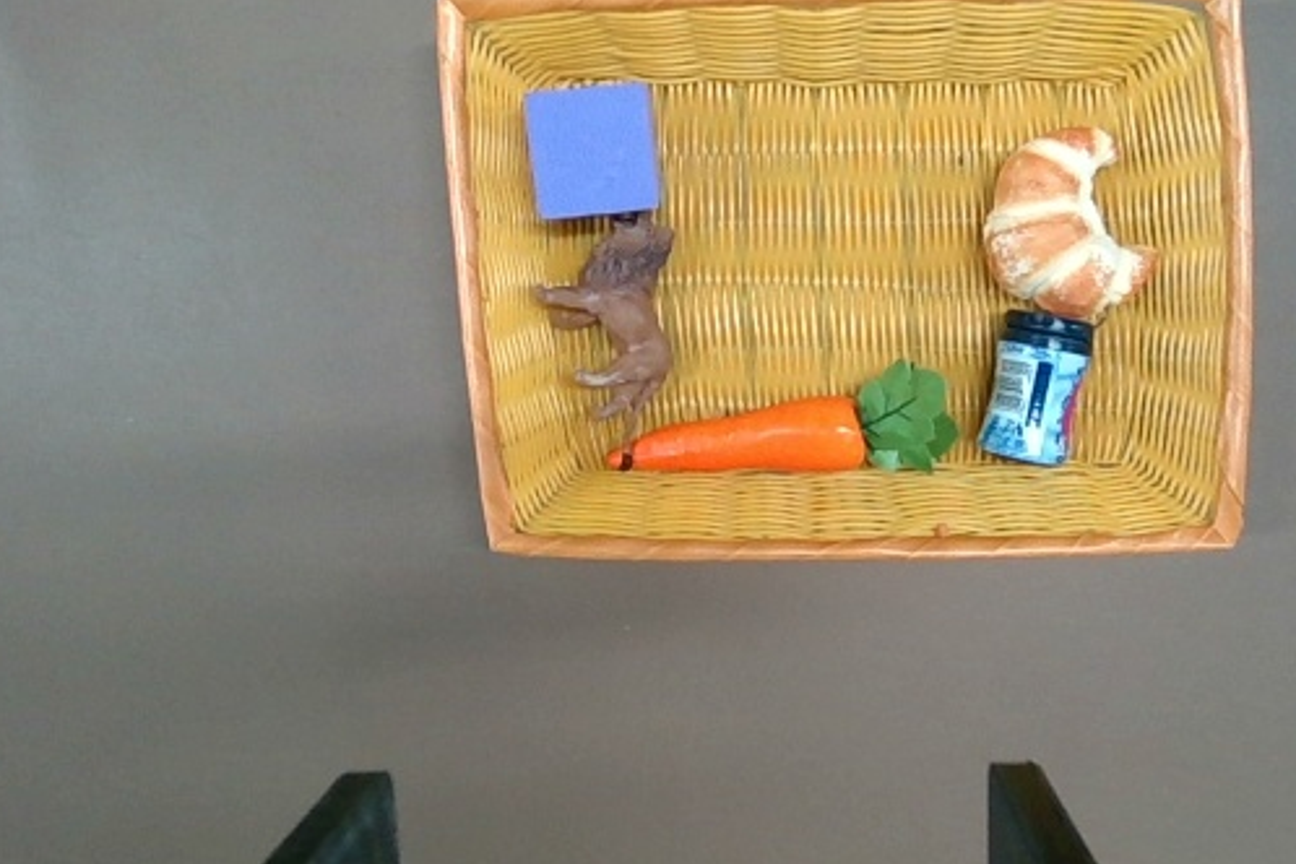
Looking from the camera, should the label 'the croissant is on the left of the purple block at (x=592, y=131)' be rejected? Yes.
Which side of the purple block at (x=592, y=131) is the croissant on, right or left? Right.
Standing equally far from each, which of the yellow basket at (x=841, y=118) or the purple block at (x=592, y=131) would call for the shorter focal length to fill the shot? The yellow basket.
